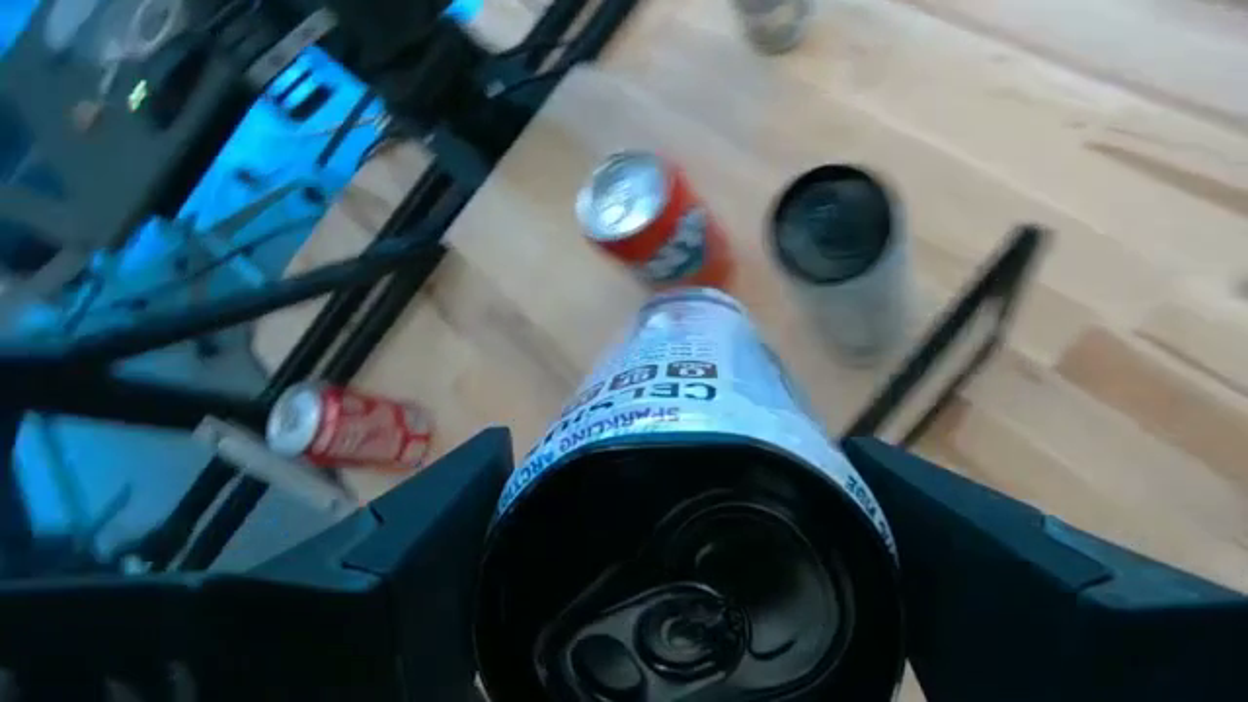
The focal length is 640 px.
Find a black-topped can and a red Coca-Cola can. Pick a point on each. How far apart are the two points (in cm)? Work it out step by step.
Black-topped can: at (839, 231), depth ≈ 26.4 cm
Red Coca-Cola can: at (344, 428), depth ≈ 49.9 cm
Gap in the image plane ≈ 33.2 cm
Depth gap = 49.9 - 26.4 = 23.5 cm
Total distance = √(gap in the image plane² + depth gap²) = √(33.2² + 23.5²) = 40.7 cm
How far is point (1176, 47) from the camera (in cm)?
40.5
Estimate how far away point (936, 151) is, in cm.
45.5
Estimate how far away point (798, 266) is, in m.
0.269
